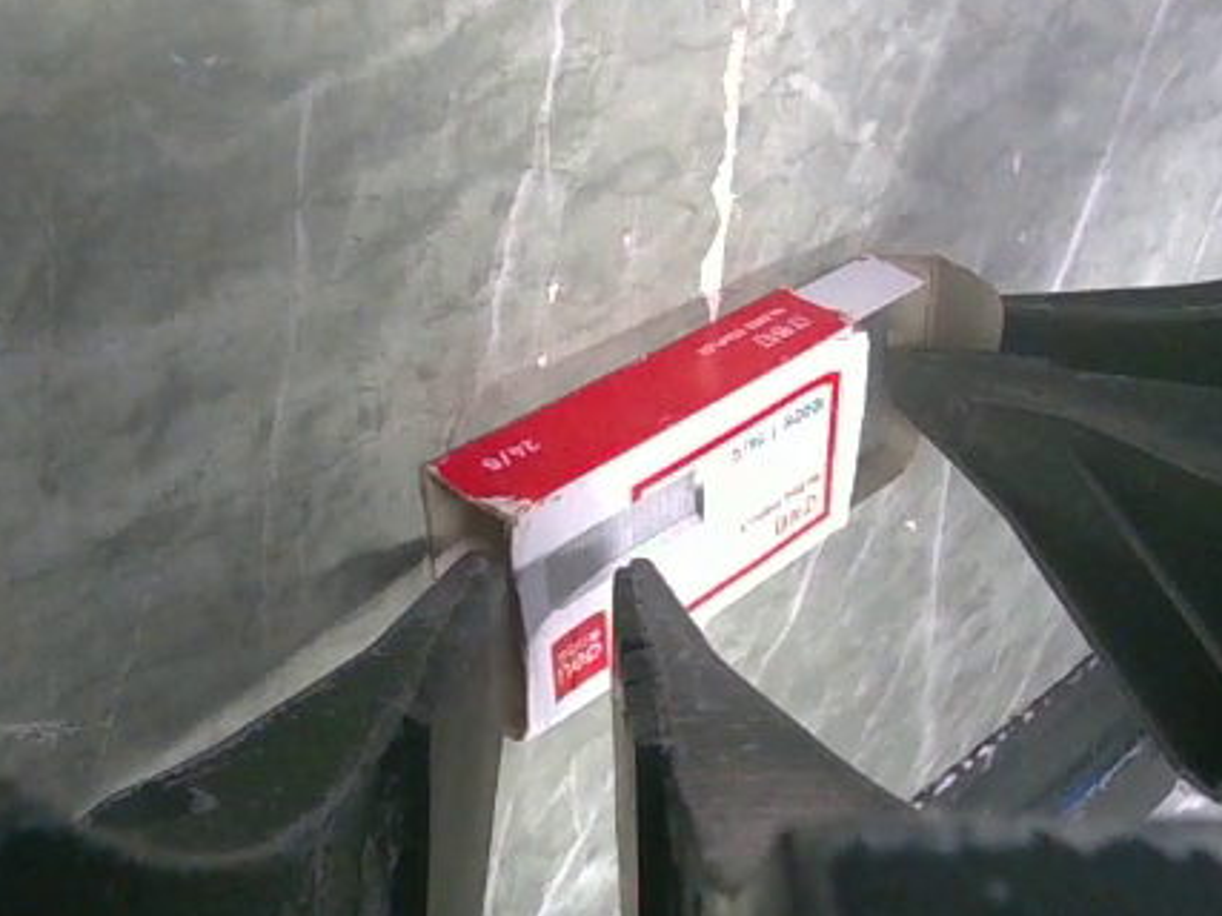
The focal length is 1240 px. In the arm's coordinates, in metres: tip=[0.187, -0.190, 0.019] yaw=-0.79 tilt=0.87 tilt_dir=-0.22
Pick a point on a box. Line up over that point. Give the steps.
Box: at (682, 465)
Spot straight below the gripper: (544, 566)
Gap right in the image ≈ 0.023 m
Gap up in the image ≈ 0.005 m
Image right, in the arm's axes = (cos(yaw), sin(yaw)) = (cos(-0.79), sin(-0.79)) = (0.704, -0.710)
Image up, in the arm's axes = (-sin(yaw), cos(yaw)) = (0.710, 0.704)
Move = gap right × image right + gap up × image up = 0.023 × (0.704, -0.710) + 0.005 × (0.710, 0.704) = (0.020, -0.013) m
Goal = tip + move = (0.187, -0.190) + (0.020, -0.013) = (0.207, -0.203) m
Distance to move = √(0.020² + (-0.013)²) = 0.024 m
Lined up to begin with (within 0.02 m)? 0.024 ≥ 0.02, so no
